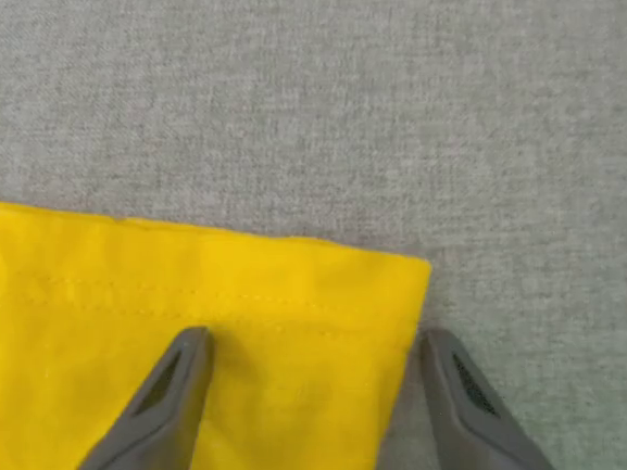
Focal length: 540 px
Relative to the camera, the spot at pixel (x=0, y=172) sits at a depth of 12.5 cm.
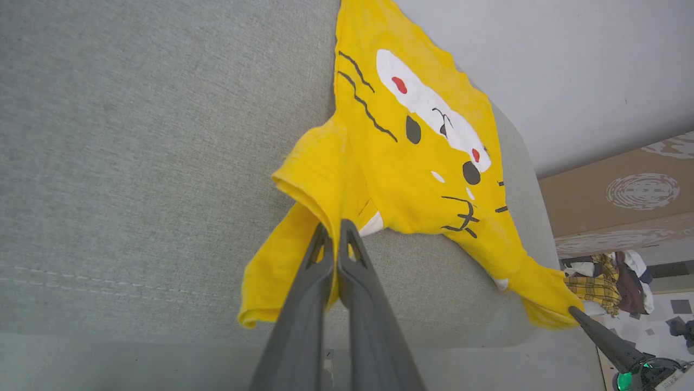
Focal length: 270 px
Relative to the camera, the spot at pixel (x=570, y=312) sits at a depth of 31.8 cm.
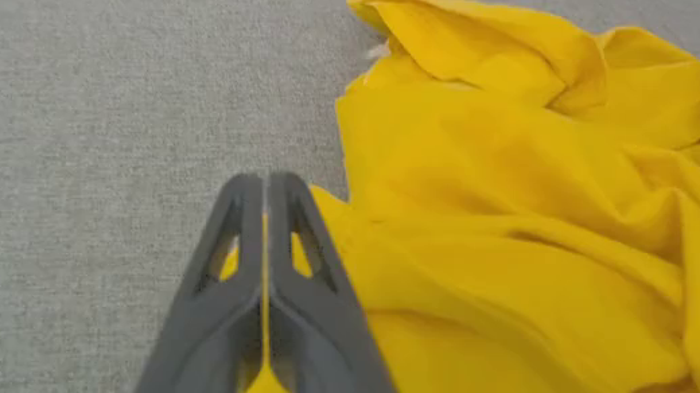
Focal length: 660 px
Relative to the camera, the spot at pixel (x=306, y=94) sits at a depth of 25.8 cm.
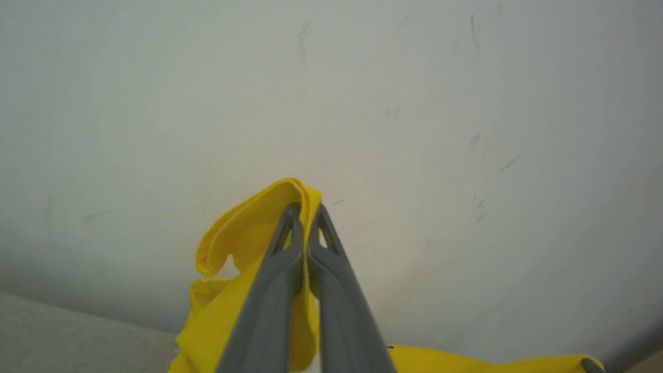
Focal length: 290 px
Relative to the camera, the spot at pixel (x=12, y=237) sits at a depth of 23.6 cm.
